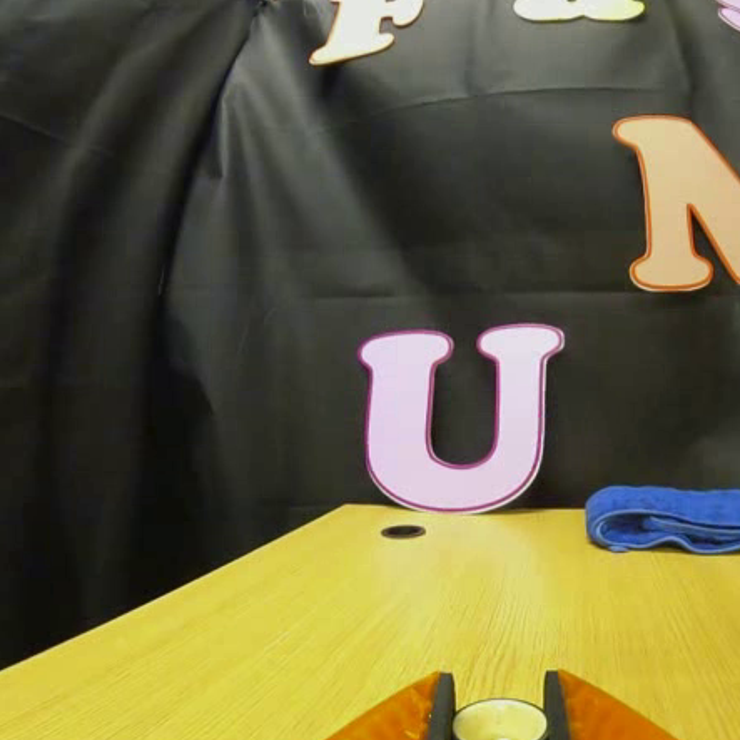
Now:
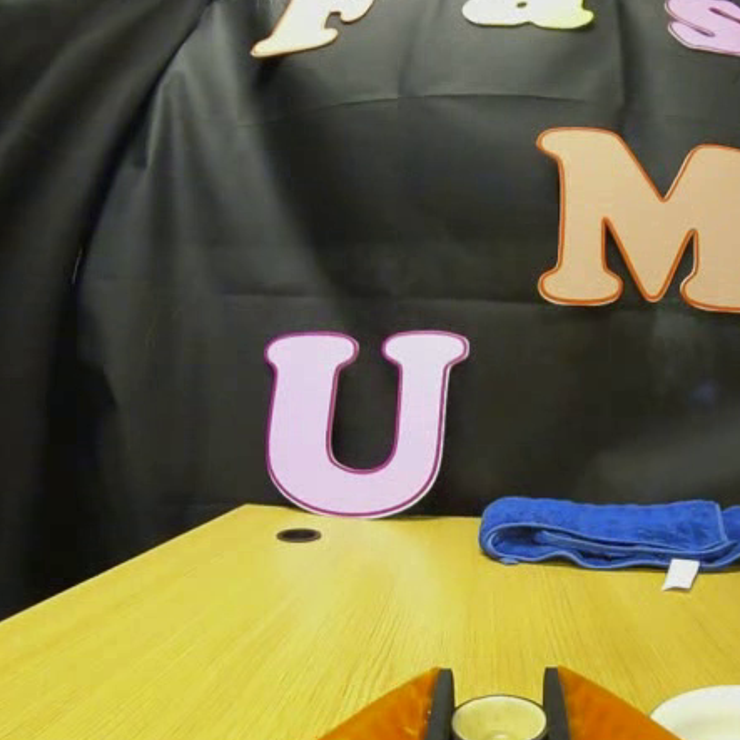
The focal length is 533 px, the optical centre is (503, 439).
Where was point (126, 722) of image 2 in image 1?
[235, 718]
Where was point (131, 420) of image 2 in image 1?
[226, 424]
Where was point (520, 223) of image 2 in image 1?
[604, 213]
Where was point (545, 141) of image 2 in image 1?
[620, 131]
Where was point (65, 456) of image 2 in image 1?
[160, 462]
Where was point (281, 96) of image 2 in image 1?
[348, 101]
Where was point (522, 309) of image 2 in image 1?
[614, 299]
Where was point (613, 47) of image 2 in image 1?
[670, 36]
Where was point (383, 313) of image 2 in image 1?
[475, 309]
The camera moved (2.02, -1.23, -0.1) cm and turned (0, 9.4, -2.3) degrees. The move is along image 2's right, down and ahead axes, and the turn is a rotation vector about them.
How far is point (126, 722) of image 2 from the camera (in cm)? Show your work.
Same point in image 1: (235, 718)
Lens distortion: too large to triangulate
Estimated depth ~ 18.3 cm
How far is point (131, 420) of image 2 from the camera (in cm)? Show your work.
Same point in image 1: (226, 424)
Lens distortion: too large to triangulate
Estimated depth ~ 64.8 cm
